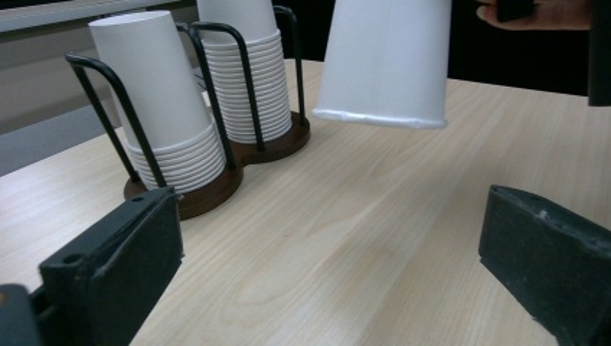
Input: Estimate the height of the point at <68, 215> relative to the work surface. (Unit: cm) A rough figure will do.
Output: It's 0 centimeters up.
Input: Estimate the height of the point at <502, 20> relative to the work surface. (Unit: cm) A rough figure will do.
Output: Its height is 13 centimeters.
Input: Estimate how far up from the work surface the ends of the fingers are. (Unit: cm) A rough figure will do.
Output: I'd estimate 10 centimeters.
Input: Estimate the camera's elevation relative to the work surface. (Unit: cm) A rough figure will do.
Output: The camera is at 17 centimeters.
